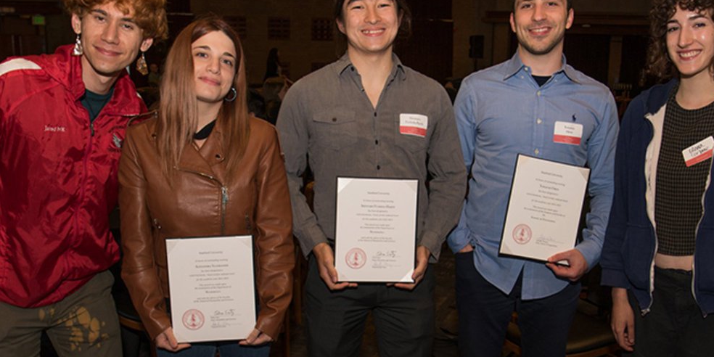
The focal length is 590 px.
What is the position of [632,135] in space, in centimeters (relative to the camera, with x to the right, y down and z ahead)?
(90, -14, 190)

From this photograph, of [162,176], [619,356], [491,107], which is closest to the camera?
[162,176]

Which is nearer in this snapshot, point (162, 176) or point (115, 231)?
point (162, 176)

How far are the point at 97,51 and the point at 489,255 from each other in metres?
1.43

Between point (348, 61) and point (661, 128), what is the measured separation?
3.33ft

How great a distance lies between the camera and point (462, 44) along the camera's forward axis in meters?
16.2

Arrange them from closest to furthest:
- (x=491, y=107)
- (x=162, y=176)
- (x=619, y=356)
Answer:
(x=162, y=176), (x=491, y=107), (x=619, y=356)

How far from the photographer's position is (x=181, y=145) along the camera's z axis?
1725mm

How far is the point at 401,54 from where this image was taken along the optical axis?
1548 cm

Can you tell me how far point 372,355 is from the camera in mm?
3333

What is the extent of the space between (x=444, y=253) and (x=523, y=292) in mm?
3190

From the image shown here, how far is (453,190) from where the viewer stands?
200 centimetres

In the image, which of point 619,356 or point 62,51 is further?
point 619,356

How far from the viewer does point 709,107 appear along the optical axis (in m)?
1.74

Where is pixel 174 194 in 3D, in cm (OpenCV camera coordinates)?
(-53, 5, 173)

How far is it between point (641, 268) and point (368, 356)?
1853 millimetres

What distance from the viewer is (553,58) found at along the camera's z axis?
202cm

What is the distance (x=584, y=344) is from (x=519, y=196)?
90cm

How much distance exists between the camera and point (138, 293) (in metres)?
1.75

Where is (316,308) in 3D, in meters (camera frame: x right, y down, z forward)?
(-0.13, 0.43, 1.96)

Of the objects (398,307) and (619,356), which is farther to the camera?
(619,356)

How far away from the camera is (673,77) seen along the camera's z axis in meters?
1.89

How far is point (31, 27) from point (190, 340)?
1486 centimetres
